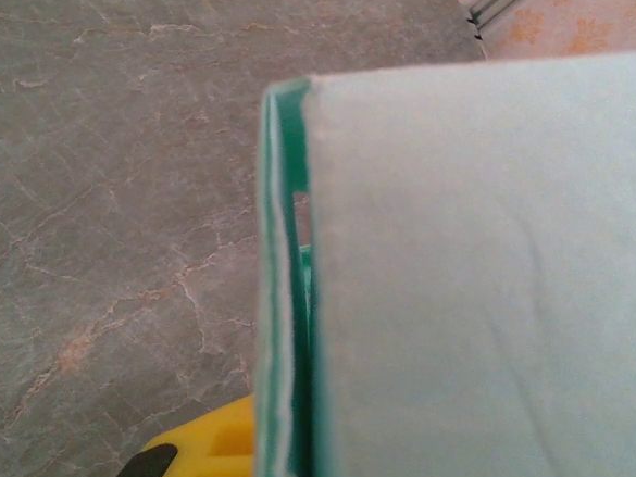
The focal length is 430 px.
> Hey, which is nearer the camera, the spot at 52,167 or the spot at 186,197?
spot at 52,167
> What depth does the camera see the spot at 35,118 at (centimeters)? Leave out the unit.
21.6
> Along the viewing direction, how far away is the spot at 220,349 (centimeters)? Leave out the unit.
23.5
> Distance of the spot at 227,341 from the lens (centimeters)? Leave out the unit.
23.9
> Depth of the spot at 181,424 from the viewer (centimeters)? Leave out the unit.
21.1
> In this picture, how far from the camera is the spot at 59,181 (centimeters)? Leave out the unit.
21.3
